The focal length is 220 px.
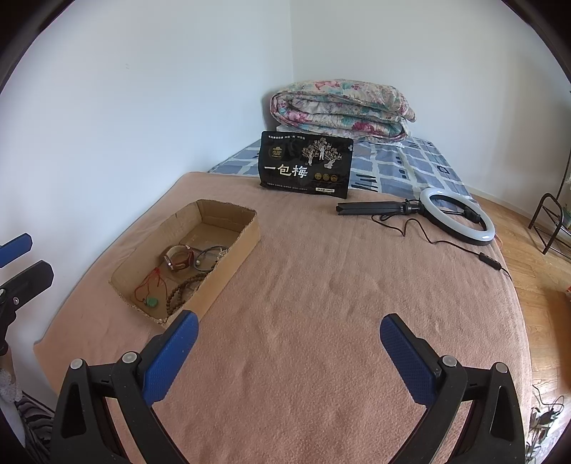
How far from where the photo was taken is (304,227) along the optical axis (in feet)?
1.485

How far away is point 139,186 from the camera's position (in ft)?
1.667

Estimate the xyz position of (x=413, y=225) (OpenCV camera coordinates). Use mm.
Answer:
(292, -53, 448)

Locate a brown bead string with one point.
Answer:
[178,294]

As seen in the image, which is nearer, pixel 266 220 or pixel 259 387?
pixel 259 387

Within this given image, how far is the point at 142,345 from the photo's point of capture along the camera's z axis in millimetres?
263

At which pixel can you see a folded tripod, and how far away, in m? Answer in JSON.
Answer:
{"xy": [373, 208], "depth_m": 0.468}

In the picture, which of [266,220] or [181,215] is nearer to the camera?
[181,215]

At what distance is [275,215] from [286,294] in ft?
0.708

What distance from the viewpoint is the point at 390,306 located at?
0.302 metres

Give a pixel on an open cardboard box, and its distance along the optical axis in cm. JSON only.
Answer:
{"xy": [236, 257], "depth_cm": 35.0}

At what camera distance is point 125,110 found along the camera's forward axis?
14.56 inches

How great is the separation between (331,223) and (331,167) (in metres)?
0.148

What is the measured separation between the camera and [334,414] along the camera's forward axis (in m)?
0.197

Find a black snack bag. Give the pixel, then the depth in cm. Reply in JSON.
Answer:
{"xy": [306, 163], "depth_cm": 51.7}

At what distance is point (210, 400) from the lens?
212 millimetres

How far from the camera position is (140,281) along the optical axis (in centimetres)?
34.3

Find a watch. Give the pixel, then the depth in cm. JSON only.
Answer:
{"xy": [179, 258], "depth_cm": 39.2}

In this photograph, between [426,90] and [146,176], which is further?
[426,90]

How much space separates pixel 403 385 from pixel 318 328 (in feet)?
0.474

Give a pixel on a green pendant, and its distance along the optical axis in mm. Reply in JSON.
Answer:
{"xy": [152, 302], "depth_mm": 310}

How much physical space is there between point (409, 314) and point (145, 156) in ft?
2.383

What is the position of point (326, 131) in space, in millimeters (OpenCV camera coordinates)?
(203, -601, 1015)
